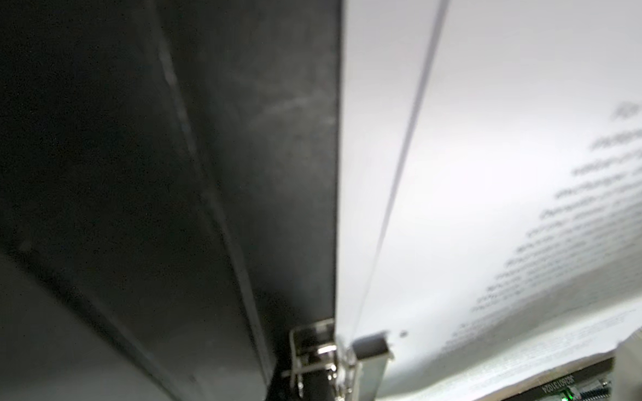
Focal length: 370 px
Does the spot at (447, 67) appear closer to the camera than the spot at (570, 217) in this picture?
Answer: Yes
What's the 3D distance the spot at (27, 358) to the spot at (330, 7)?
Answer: The straight-line distance between the spot at (27, 358) and the spot at (330, 7) is 7.1 cm.
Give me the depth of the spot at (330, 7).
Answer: The camera is separated from the spot at (330, 7) by 3.7 cm.
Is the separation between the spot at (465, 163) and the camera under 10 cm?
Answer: Yes
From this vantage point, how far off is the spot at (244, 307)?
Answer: The distance from the camera to the spot at (244, 307) is 7.4 cm.
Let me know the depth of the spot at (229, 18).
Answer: The spot at (229, 18) sits 3.6 cm from the camera.
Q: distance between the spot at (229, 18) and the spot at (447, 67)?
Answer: The distance from the spot at (229, 18) to the spot at (447, 67) is 2.6 cm.
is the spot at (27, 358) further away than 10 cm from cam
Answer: No
